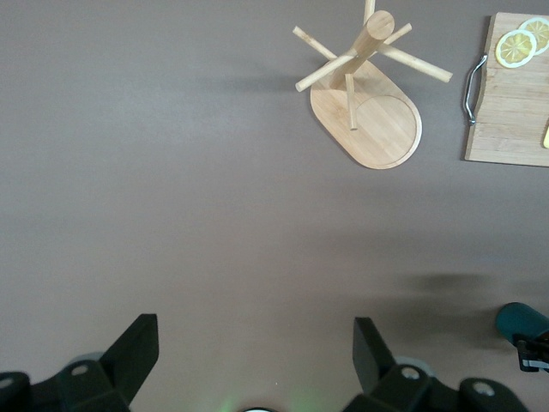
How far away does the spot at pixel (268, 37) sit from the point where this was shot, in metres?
Maybe 0.565 m.
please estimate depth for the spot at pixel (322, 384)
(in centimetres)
I'd estimate 69.4 cm.
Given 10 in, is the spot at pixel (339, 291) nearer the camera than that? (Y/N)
N.
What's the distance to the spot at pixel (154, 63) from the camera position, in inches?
22.7 in.
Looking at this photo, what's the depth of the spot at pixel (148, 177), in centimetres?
61.7 cm from the camera.
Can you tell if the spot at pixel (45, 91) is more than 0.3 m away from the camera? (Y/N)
Y.
